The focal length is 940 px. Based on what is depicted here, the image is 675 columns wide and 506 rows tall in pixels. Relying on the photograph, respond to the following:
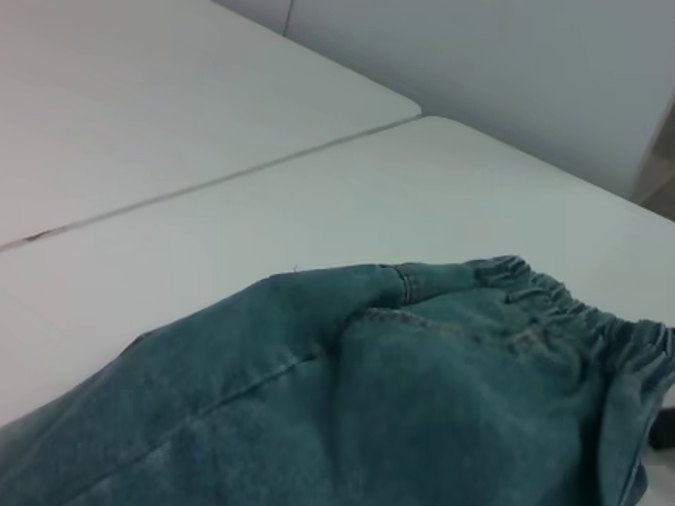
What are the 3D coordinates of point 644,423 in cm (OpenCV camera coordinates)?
(14.0, 7.8, 43.0)

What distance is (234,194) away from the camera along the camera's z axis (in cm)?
63.4

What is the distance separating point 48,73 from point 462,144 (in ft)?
1.159

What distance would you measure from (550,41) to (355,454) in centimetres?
57.7

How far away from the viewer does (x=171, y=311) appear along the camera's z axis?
1.618ft

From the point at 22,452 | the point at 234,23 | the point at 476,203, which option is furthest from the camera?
the point at 234,23

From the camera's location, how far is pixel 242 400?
0.405 metres

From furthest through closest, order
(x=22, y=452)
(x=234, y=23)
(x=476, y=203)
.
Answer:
1. (x=234, y=23)
2. (x=476, y=203)
3. (x=22, y=452)

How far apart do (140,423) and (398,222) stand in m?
0.323

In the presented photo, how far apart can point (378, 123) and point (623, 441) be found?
1.539 feet

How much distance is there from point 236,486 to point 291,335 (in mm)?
86

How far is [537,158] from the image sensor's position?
0.909 m

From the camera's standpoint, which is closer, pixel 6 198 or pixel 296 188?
pixel 6 198

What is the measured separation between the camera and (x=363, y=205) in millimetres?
675

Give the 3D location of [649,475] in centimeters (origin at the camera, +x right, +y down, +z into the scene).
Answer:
(15.7, 11.3, 47.6)

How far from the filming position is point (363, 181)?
2.334 ft

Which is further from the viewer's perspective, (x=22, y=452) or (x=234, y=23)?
(x=234, y=23)

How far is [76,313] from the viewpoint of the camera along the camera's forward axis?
470 mm

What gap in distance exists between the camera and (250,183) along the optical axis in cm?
65.5

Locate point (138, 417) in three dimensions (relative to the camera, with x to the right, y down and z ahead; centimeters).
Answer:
(-7.9, 6.6, 38.1)

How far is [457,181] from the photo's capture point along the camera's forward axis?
2.506 ft

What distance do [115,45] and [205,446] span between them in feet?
1.734

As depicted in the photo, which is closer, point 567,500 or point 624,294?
point 567,500
